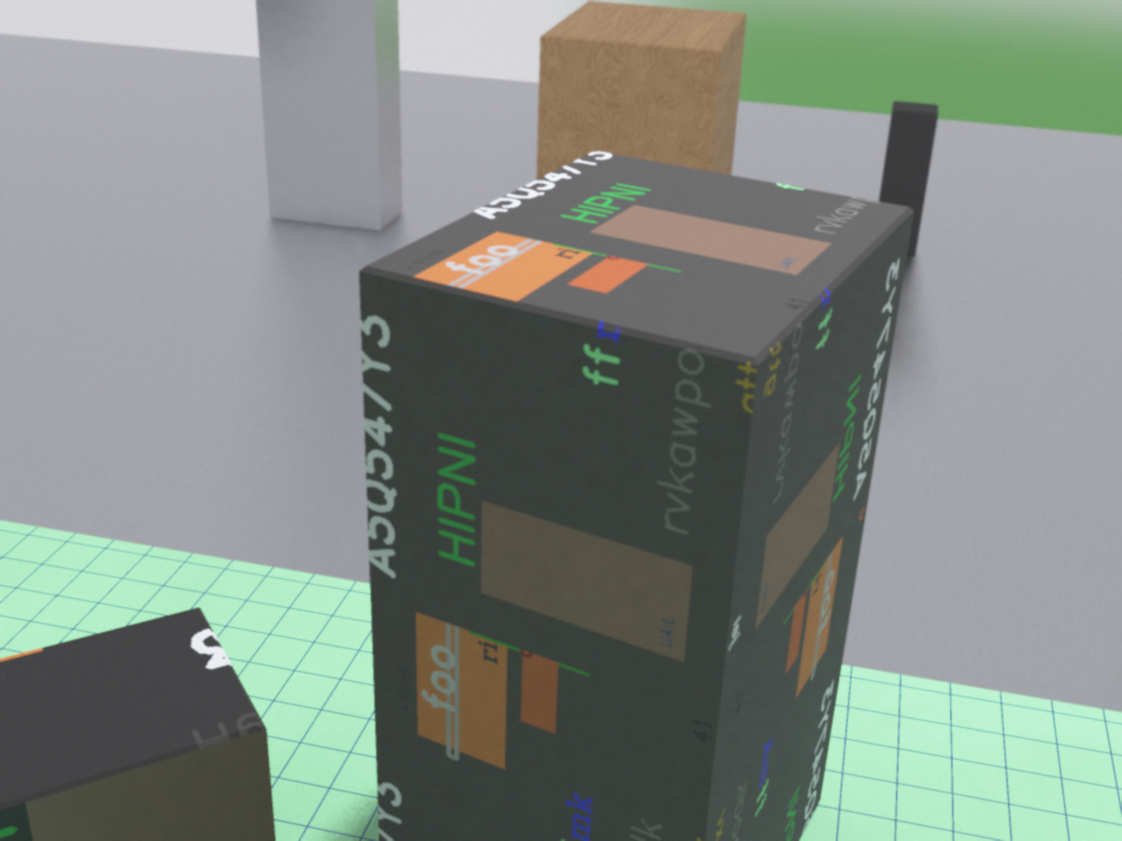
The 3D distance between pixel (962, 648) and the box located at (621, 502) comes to 1.745 m.
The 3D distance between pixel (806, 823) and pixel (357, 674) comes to 0.116 m.
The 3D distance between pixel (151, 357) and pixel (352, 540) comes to 0.785 m.
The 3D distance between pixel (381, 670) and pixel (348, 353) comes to 2.421 m.
